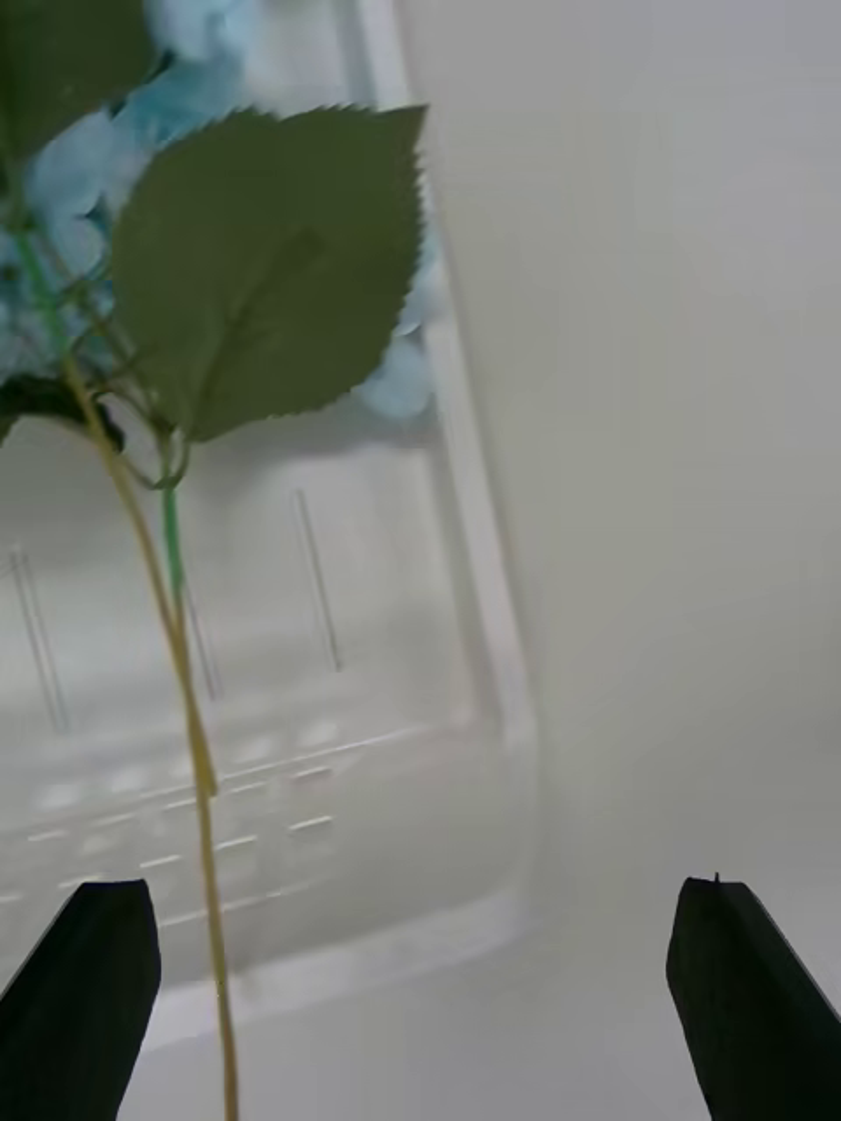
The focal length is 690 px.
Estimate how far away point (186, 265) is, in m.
0.196
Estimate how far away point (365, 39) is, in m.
0.239
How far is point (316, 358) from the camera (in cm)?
22.9
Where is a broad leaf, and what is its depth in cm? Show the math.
Location: (237, 270)
Opposite edges: (113, 274), (412, 274)
Size in the image = 412 - 113 = 299 px
True size: about 8.9 cm
Distance from the camera = focal length * true size / size in the image = 690 * 8.9 / 299 = 20.5 cm
